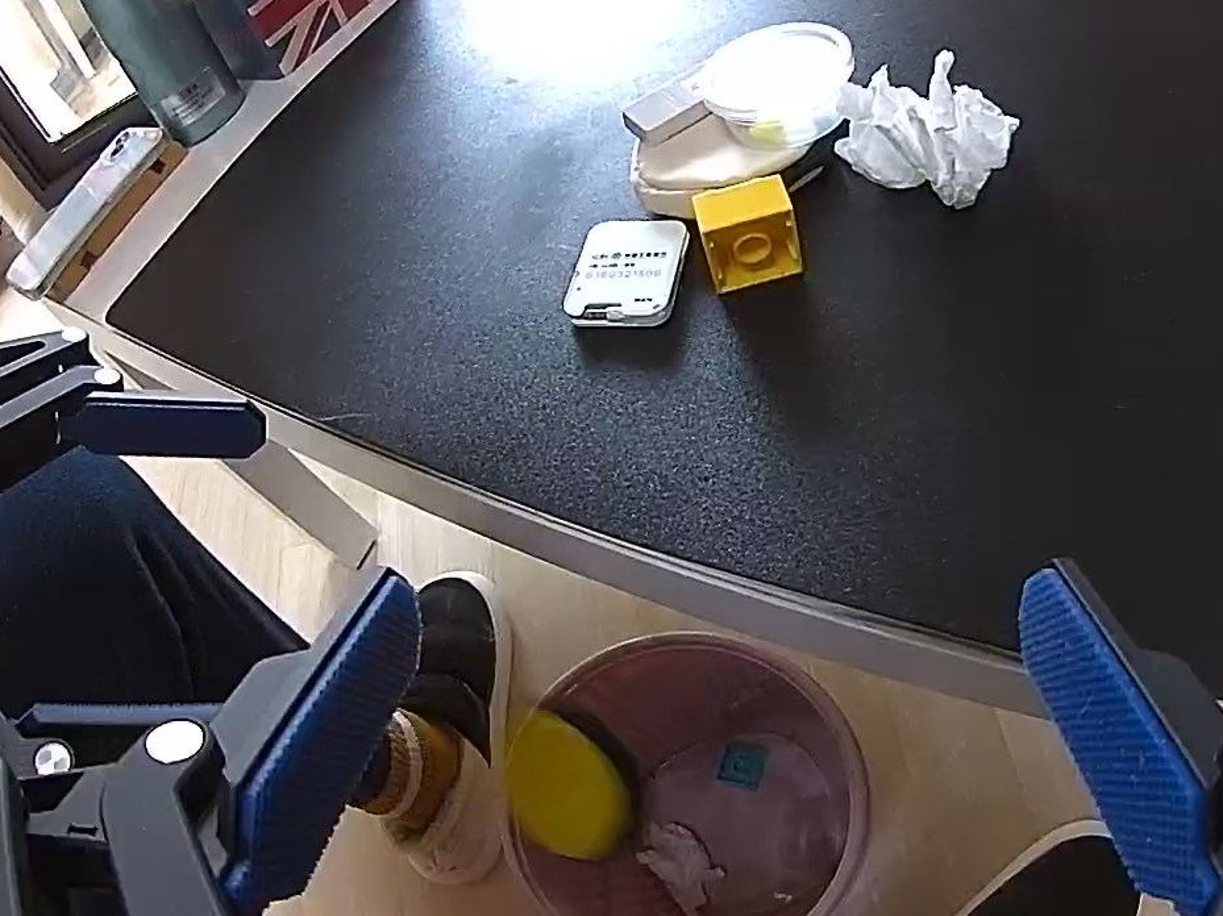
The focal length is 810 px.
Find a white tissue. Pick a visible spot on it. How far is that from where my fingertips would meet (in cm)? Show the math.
Where the fingertips would meet: pixel (720, 582), depth ≈ 12.9 cm
White tissue: pixel (952, 137), depth ≈ 26.7 cm
Ahead = object depth − fingertip depth = 26.7 − 12.9 = 13.8 cm
Right of the fingertips ≈ 8.2 cm
Down from the fingertips ≈ -11.4 cm
Distance = √(ahead² + right² + down²) = √(13.8² + 8.2² + (-11.4)²) = 19.7 cm
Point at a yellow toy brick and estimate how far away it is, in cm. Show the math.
Position in the image: (748, 220)
Opposite edges: (703, 245), (794, 221)
Span in pixels = √((794 − 703)² + (245 − 221)²) = 94 px
Actual span ≈ 3.1 cm
Distance from the camera = focal length × actual span / span in pixels = 810 × 3.1 / 94 = 26.7 cm
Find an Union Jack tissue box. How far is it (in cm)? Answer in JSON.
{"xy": [279, 0], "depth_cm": 45.7}
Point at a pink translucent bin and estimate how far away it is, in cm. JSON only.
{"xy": [666, 696], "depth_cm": 52.3}
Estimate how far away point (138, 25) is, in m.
0.392
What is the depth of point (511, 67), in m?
0.412
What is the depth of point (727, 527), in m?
0.230
